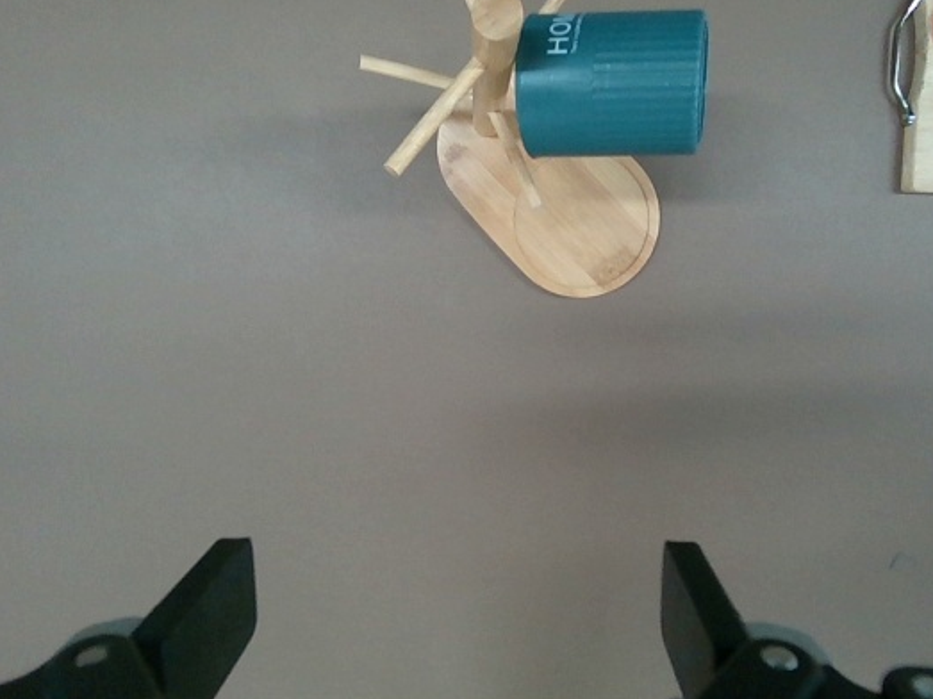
(1) The gripper needs to line up with the cup; what side-to-side move does that take (cm)? Answer in JSON. Count left as positive.
Solution: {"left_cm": -6.7}
(2) Along the approach axis only, how far from the fingertips to the cup (cm)? Answer in JSON.
Solution: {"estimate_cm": 20.8}
(3) up or down in the cam view to aim at the cup
Answer in JSON.
Solution: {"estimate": "up"}
